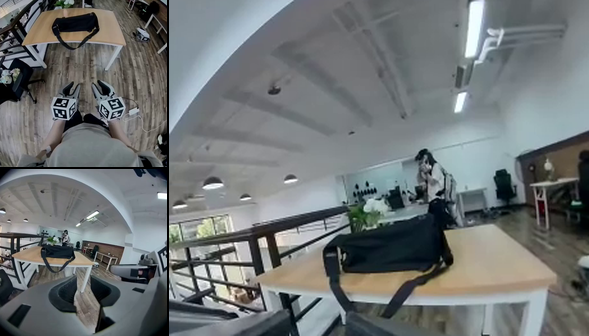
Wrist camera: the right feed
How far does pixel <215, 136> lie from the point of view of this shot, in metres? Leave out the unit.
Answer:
3.554
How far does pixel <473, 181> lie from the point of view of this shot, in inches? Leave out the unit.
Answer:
233.2
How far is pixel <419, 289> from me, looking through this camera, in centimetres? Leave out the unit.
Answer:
51.3
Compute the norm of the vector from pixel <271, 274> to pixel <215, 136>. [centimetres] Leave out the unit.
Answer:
447.4
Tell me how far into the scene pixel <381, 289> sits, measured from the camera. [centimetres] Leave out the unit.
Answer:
54.3
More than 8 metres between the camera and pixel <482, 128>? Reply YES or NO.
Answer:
NO
